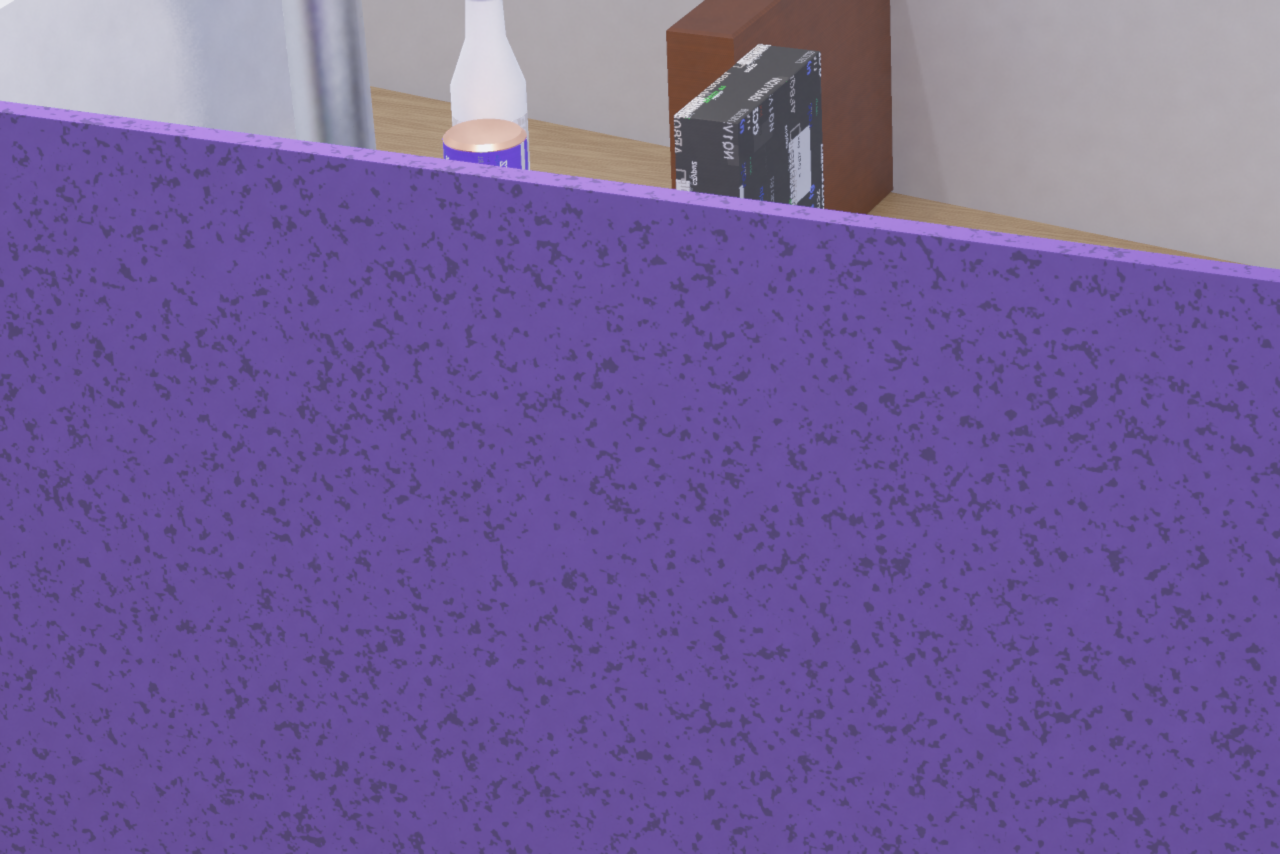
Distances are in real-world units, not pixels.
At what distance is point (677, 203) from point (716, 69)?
2.939 meters

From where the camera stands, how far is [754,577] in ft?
10.832

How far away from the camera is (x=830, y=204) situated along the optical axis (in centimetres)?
648.8

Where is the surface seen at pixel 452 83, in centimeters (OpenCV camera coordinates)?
(-14.9, -27.2, 390.7)

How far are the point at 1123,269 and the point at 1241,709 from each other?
307mm

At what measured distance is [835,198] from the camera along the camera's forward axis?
255.96 inches

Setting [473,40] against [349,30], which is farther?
[349,30]

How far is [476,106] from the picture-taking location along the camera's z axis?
3891mm

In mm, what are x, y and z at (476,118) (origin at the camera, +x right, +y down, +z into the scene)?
(-129, -244, 3895)

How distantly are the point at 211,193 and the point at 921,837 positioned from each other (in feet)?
2.137

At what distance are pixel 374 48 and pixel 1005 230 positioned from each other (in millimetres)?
1077

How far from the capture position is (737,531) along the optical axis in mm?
3293

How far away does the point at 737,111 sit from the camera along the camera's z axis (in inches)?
161.75

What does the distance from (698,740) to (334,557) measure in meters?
0.290

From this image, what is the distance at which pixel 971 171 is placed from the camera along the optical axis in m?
6.611

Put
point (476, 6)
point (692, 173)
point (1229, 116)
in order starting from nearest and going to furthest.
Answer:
point (476, 6), point (692, 173), point (1229, 116)

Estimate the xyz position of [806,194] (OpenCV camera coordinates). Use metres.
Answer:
(0.144, -0.200, 4.252)

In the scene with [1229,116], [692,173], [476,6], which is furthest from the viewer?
[1229,116]

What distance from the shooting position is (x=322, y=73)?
4.178m

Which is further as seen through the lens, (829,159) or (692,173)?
(829,159)

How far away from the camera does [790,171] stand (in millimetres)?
4209

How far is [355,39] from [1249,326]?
1.296 meters

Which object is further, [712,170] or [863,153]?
[863,153]
